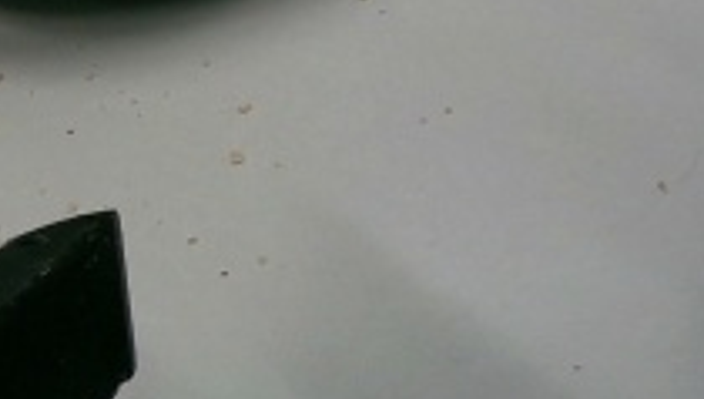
Query: Seen from the camera, which is farther off, the point at (x=55, y=48) or the point at (x=450, y=38)?
Result: The point at (x=55, y=48)
Query: How far is the point at (x=350, y=92) to the point at (x=186, y=216)? Roughly is fine.
Result: Roughly 0.04 m
Query: Camera distance of the point at (x=343, y=226)? Roughly is fine.
Result: Roughly 0.14 m
Query: For this image, determine the depth of the point at (x=186, y=216). Roughly is fine.
Result: Roughly 0.15 m
Query: In this picture, how far from the camera is the point at (x=350, y=92)? Roughly is fine.
Result: Roughly 0.15 m
Query: distance from the point at (x=450, y=38) to the point at (x=249, y=152)? Roughly is fine.
Result: Roughly 0.05 m
